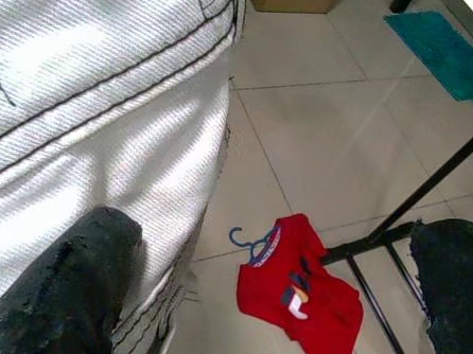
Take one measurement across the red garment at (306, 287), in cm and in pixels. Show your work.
Real size ≈ 27.9 cm
Opposite edges: (260, 254), (359, 324)
Size in pixels = √((359 − 260)² + (324 − 254)²) = 121 px
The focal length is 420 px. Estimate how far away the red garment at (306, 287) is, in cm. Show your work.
Depth = focal length × real size / size in pixels = 420 × 27.9 / 121 = 96.8 cm
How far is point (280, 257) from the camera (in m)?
1.003
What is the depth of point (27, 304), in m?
0.063
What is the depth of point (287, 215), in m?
1.071
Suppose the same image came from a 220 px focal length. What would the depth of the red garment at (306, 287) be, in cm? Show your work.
Depth = focal length × real size / size in pixels = 220 × 27.9 / 121 = 50.7 cm
